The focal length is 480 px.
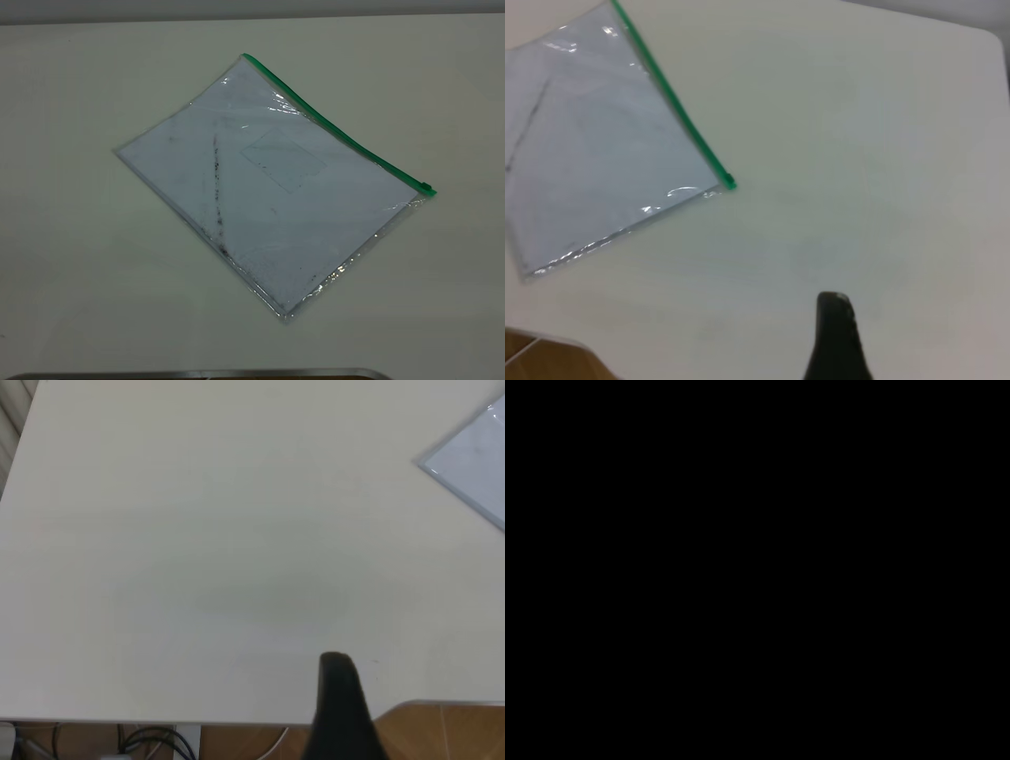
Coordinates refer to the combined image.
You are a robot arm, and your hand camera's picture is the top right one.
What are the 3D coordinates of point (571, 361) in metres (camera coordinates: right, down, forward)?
(-0.190, 0.175, 0.507)

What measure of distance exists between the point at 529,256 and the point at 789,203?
0.28 m

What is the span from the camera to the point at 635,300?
0.47m

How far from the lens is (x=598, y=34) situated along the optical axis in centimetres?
65.9

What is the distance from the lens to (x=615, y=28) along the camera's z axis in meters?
0.67

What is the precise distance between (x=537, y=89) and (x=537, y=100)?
0.064ft

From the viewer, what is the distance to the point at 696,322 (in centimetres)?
46.3

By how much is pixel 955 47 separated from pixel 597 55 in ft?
1.66

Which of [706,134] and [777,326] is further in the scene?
[706,134]

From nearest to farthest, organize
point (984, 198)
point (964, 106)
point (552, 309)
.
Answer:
1. point (552, 309)
2. point (984, 198)
3. point (964, 106)

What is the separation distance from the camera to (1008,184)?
0.58 meters

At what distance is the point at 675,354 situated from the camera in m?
0.45

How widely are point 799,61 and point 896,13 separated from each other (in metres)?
0.19

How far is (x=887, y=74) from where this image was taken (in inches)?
26.23

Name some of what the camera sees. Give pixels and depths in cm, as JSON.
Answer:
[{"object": "bag", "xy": [601, 142], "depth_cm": 56.4}]

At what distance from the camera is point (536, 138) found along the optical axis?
561 mm

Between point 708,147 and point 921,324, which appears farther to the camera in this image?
point 708,147

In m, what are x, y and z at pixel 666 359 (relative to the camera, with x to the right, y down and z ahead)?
(-0.080, 0.151, 0.442)
